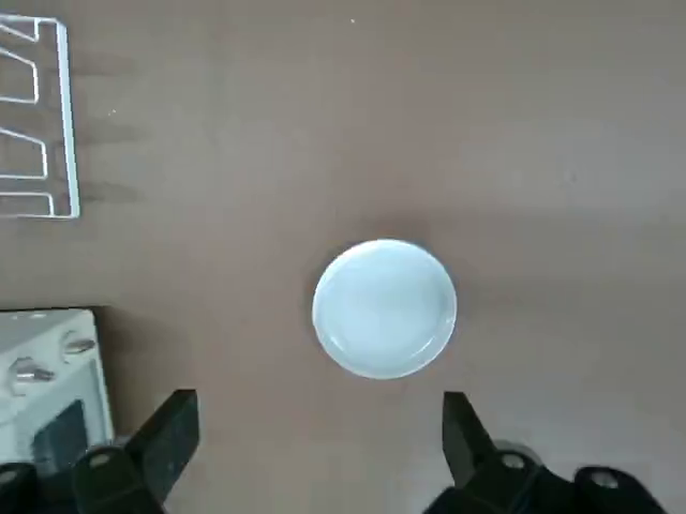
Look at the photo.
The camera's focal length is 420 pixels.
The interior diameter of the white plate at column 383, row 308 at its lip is 16.9 cm.
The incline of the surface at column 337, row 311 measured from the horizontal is 3 deg.
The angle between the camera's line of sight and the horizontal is 80 deg.
